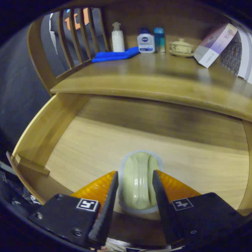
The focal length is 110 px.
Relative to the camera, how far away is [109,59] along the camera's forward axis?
0.305 meters

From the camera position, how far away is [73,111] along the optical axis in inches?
12.23

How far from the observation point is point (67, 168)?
216 mm

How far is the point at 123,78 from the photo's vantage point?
182 mm

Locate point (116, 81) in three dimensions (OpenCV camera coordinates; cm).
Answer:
(-1.7, -8.6, 17.8)

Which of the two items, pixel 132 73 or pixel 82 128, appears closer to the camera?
pixel 132 73

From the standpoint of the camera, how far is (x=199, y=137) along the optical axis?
202 mm

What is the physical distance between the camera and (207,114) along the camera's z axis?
0.235 metres

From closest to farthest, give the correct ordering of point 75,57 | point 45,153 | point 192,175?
1. point 192,175
2. point 45,153
3. point 75,57

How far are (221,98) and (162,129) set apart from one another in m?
0.146

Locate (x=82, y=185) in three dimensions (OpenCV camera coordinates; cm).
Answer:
(-9.3, 13.6, 18.6)

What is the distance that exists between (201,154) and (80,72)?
38.5cm

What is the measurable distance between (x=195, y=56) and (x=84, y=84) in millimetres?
321

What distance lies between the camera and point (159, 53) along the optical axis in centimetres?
32.3

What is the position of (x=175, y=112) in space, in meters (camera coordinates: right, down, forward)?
(0.121, -0.038, 0.259)

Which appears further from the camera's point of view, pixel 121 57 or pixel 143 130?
pixel 121 57

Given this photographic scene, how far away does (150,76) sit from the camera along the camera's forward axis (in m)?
0.173

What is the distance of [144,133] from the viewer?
237 millimetres

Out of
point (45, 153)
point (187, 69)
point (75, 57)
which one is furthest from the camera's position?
point (75, 57)

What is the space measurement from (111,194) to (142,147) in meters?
0.142

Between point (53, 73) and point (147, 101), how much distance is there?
0.282 m

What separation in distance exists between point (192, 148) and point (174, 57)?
306 millimetres

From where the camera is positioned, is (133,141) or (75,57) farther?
(75,57)
